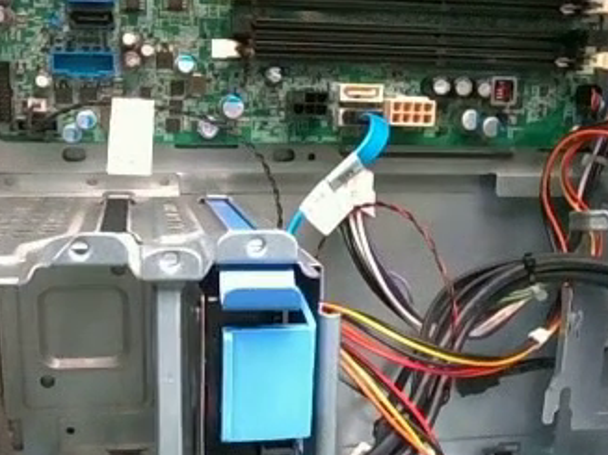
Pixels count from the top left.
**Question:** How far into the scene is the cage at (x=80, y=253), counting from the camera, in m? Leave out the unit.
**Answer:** 0.146

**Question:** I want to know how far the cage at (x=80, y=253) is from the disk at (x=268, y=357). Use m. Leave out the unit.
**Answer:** 0.046

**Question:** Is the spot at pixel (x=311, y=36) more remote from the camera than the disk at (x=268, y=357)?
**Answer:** yes

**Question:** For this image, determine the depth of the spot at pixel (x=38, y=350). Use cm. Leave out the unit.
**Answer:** 30.0

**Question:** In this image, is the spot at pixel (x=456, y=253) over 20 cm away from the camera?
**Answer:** yes

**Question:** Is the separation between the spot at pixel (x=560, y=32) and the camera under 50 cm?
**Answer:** yes

